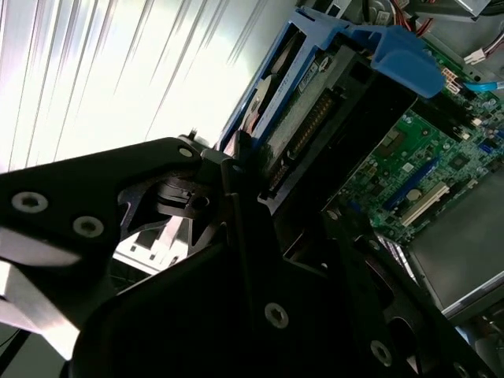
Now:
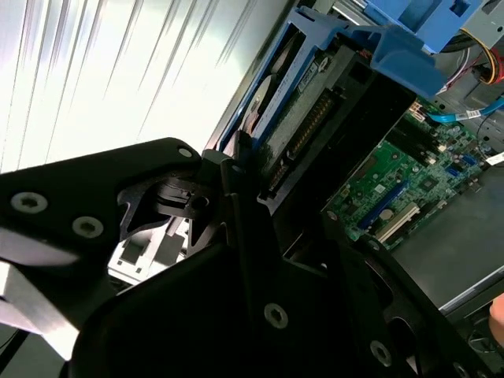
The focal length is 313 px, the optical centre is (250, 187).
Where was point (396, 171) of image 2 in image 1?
[426, 148]
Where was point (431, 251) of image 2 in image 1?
[462, 232]
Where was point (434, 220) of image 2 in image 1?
[463, 200]
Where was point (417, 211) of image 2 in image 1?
[447, 191]
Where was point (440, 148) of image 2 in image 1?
[475, 121]
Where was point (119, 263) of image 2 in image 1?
[132, 249]
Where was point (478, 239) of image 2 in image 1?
out of view
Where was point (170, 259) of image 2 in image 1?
hidden
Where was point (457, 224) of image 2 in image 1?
[490, 203]
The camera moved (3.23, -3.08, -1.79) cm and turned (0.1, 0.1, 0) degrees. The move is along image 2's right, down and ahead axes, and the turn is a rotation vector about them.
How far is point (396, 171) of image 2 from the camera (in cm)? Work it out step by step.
Same point in image 1: (426, 148)
Lens distortion: small
Without the rotation = (426, 148) rotated by (-0.1, -0.1, 0) degrees = (425, 149)
Shift in x = 425 - 396 = 29 px
Pixels from centre = 425 - 250 = 175 px
Depth = (focal length * move right - pixels from centre * move ahead) / shift = (313 * 3.23 - 175 * (-1.79)) / 29 = (1010.99 - (-313.25)) / 29 = 1324.24 / 29 = 45.7 cm
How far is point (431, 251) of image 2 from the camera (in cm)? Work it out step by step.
Same point in image 1: (462, 232)
Lens distortion: small
Without the rotation = (462, 232) rotated by (-0.1, -0.1, 0) degrees = (461, 233)
Shift in x = 461 - 431 = 30 px
Pixels from centre = 461 - 250 = 211 px
Depth = (focal length * move right - pixels from centre * move ahead) / shift = (313 * 3.23 - 211 * (-1.79)) / 30 = (1010.99 - (-377.69)) / 30 = 1388.68 / 30 = 46.3 cm
